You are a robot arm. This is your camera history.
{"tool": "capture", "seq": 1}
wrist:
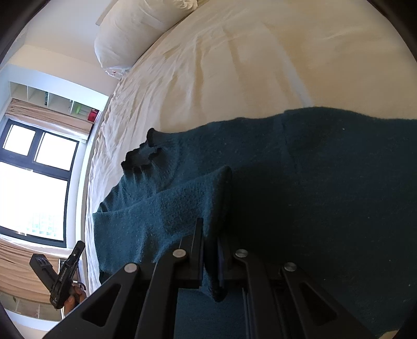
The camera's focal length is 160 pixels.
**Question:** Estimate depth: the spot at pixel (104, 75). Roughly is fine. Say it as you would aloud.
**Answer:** One hundred twenty-six centimetres

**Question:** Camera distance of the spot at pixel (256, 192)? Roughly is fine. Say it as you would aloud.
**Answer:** Twelve centimetres

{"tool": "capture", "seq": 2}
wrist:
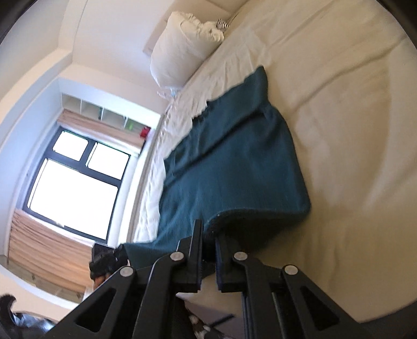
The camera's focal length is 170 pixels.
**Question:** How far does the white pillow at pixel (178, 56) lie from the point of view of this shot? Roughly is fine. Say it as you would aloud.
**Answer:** One hundred one centimetres

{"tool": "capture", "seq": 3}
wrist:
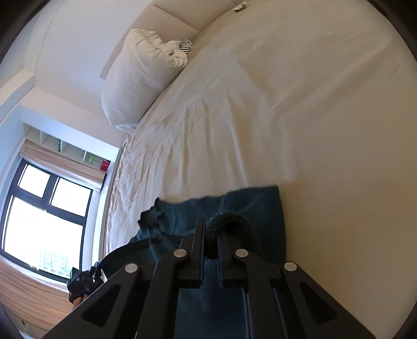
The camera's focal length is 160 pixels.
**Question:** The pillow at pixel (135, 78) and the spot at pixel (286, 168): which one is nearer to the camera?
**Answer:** The spot at pixel (286, 168)

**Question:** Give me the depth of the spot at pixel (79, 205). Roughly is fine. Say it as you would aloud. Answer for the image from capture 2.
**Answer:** One hundred eighty-three centimetres

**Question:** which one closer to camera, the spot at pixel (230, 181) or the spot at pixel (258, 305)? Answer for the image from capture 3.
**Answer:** The spot at pixel (258, 305)

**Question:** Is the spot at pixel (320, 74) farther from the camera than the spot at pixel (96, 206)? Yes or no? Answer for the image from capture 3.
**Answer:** No

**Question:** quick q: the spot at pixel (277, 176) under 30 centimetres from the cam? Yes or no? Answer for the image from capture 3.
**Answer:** Yes

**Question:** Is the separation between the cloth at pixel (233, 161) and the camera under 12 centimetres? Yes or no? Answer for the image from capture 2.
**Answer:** No

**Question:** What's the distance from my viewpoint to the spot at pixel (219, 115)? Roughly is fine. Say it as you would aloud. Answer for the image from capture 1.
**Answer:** Seventeen centimetres

